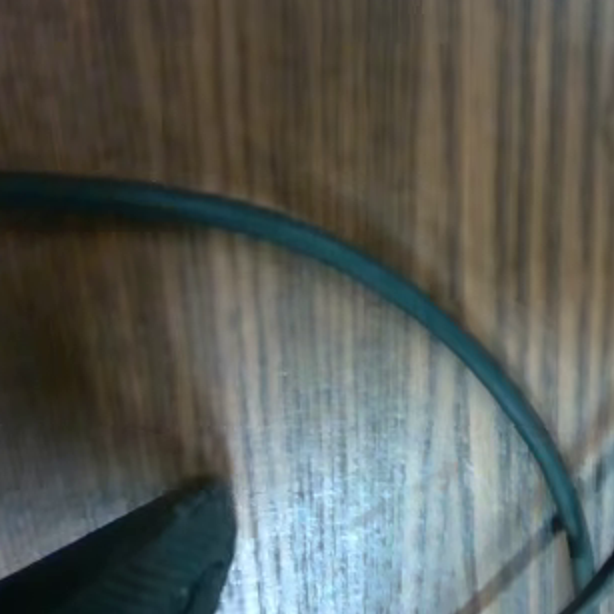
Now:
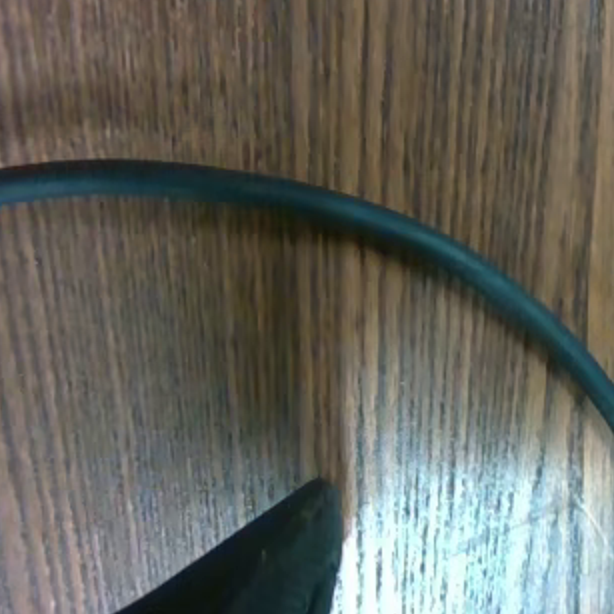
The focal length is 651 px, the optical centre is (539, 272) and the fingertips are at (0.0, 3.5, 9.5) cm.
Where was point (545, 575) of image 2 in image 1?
[440, 535]
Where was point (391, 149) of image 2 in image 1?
[254, 147]
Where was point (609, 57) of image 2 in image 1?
[468, 47]
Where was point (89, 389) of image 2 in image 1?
out of view
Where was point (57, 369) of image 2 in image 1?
out of view
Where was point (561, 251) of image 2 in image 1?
[433, 234]
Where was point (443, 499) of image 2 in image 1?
[336, 478]
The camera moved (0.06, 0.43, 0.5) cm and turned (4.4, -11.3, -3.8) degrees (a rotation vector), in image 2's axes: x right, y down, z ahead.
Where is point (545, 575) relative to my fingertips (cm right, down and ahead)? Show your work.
Match in image 1: (440, 535)
Lens distortion: small
Corrected for the turn = (440, 535) rotated by (-4.4, 11.3, 3.8) degrees = (549, 588)
Parallax in y = 588 - 575 = 13 px
Pixels from centre = 588 - 272 = 316 px
Depth = (focal length * move down - pixels from centre * move ahead) / parallax = (651 * 0.43 - 316 * 0.5) / 13 = (279.93 - 158) / 13 = 121.93 / 13 = 9.4 cm
Right of the camera = (x - centre x) * depth / focal length = (545 - 539) * 9.4 / 651 = 0.1 cm
Down from the camera = (y - centre y) * depth / focal length = (575 - 272) * 9.4 / 651 = 4.4 cm
Offset = (right, down, depth) - fingertips = (0.1, 4.4, 9.4) - (0.0, 3.5, 9.5) = (0.1, 0.9, -0.1) cm
Would closing now pinch that exact spot? yes
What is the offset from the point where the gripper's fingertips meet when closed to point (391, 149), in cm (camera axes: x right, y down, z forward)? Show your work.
Match in image 1: (254, 147)
Lens distortion: small
Corrected for the turn = (254, 147) rotated by (-4.4, 11.3, 3.8) degrees = (405, 191)
Parallax in y = 191 - 149 = 42 px
Pixels from centre = 191 - 272 = -81 px
Depth = (focal length * move down - pixels from centre * move ahead) / parallax = (651 * 0.43 - (-81) * 0.5) / 42 = (279.93 - (-40.5)) / 42 = 320.43 / 42 = 7.6 cm
Right of the camera = (x - centre x) * depth / focal length = (391 - 539) * 7.6 / 651 = -1.7 cm
Down from the camera = (y - centre y) * depth / focal length = (149 - 272) * 7.6 / 651 = -1.4 cm
Offset = (right, down, depth) - fingertips = (-1.7, -1.4, 7.6) - (0.0, 3.5, 9.5) = (-1.7, -4.9, -1.9) cm
Would closing now pinch that exact spot? no
